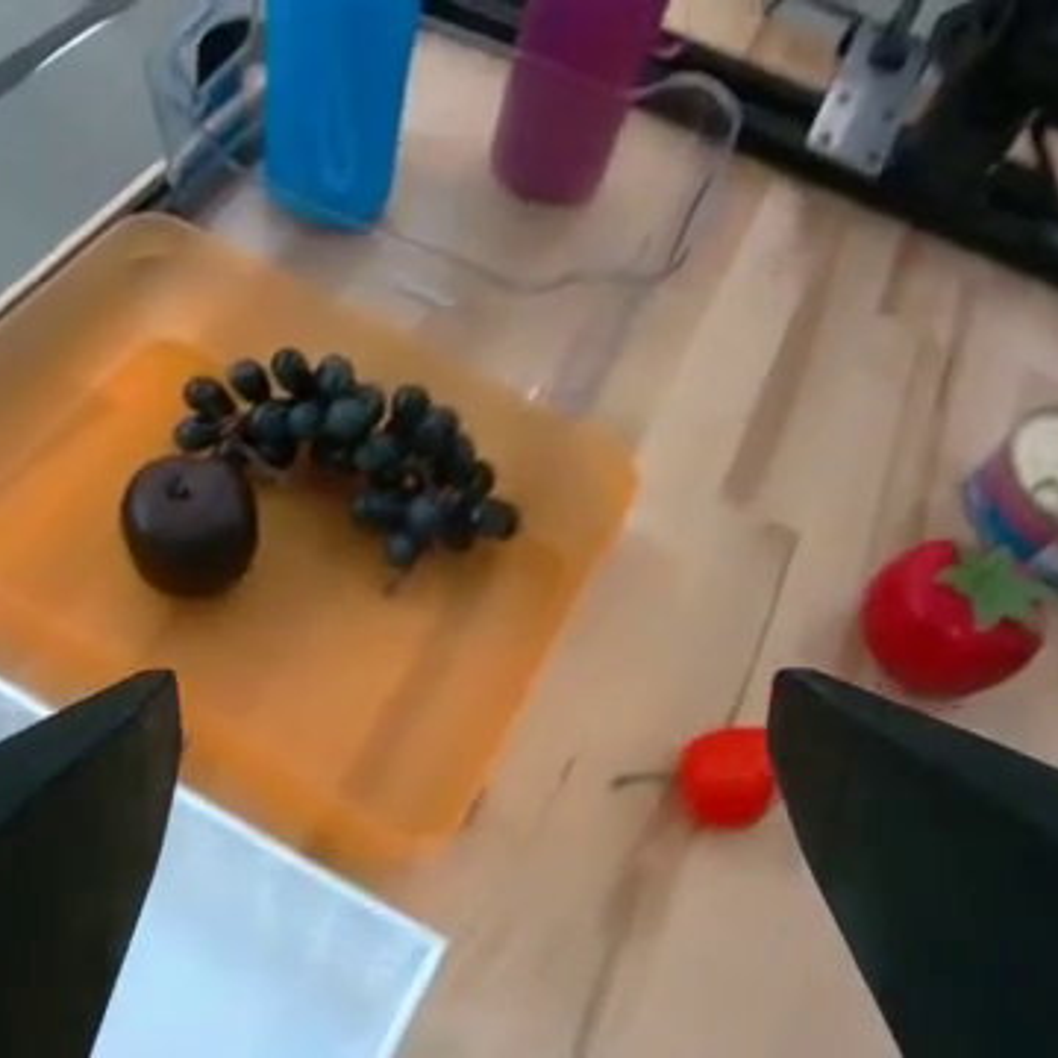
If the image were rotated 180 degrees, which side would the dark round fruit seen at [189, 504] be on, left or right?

right

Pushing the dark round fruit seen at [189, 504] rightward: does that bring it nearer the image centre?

yes

